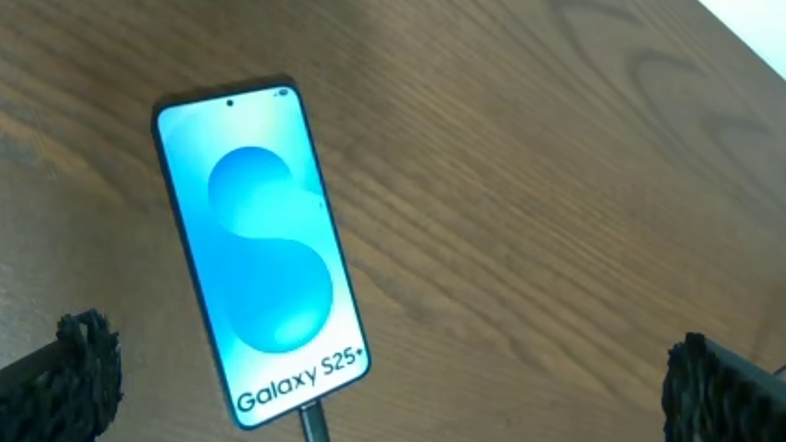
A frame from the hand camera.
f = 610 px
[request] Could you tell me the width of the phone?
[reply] The true width of the phone is 2.9 inches.
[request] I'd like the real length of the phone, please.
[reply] The physical length of the phone comes to roughly 6.4 inches.
